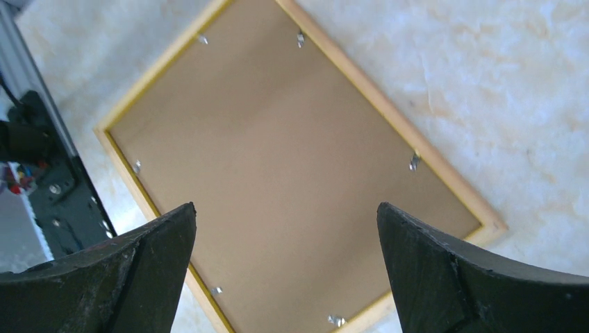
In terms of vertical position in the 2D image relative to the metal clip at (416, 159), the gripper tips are further down.
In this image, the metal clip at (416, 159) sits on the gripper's right.
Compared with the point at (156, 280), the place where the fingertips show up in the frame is higher.
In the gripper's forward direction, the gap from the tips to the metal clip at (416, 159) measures 14.2 centimeters.
